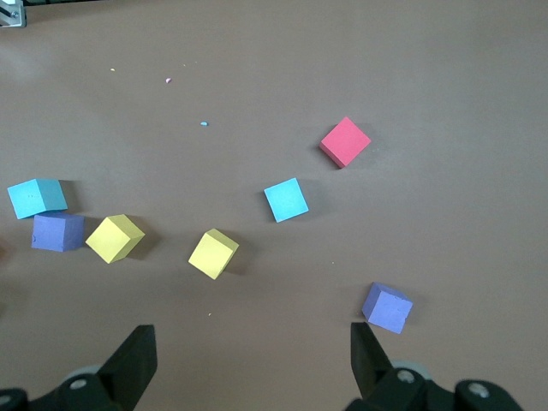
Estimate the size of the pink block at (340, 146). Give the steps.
Physical size ≈ 6.5 cm
Endpoints: (330, 157), (358, 128)
Size in pixels = √((358 - 330)² + (157 - 128)²) = 40 px
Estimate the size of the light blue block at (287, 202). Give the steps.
Physical size ≈ 6.1 cm
Endpoints: (279, 183), (293, 216)
Size in pixels = √((293 - 279)² + (216 - 183)²) = 36 px
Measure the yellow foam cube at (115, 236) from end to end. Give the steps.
Physical size ≈ 8.1 cm
Endpoints: (99, 254), (131, 221)
Size in pixels = √((131 - 99)² + (254 - 221)²) = 46 px
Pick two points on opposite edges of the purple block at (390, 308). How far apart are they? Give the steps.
Physical size ≈ 7.2 cm
Endpoints: (367, 299), (407, 316)
Size in pixels = √((407 - 367)² + (316 - 299)²) = 43 px
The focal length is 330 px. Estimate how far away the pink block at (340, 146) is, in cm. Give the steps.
Distance = focal length · physical size / size in pixels = 330 · 6.5 / 40 = 53.6 cm
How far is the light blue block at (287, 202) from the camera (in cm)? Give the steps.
Distance = focal length · physical size / size in pixels = 330 · 6.1 / 36 = 55.9 cm
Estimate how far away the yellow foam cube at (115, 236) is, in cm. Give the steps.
Distance = focal length · physical size / size in pixels = 330 · 8.1 / 46 = 58.1 cm
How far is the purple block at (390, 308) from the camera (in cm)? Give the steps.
Distance = focal length · physical size / size in pixels = 330 · 7.2 / 43 = 55.3 cm
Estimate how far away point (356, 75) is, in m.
0.60
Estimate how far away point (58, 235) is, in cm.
59.7
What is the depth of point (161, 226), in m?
0.64
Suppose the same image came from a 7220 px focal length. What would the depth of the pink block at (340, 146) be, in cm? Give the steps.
Distance = focal length · physical size / size in pixels = 7220 · 6.5 / 40 = 1173.2 cm
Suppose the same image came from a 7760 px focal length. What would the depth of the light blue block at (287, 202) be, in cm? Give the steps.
Distance = focal length · physical size / size in pixels = 7760 · 6.1 / 36 = 1314.9 cm
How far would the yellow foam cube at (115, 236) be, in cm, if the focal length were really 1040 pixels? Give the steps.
Distance = focal length · physical size / size in pixels = 1040 · 8.1 / 46 = 183.1 cm
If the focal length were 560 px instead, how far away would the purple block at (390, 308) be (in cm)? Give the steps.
Distance = focal length · physical size / size in pixels = 560 · 7.2 / 43 = 93.8 cm
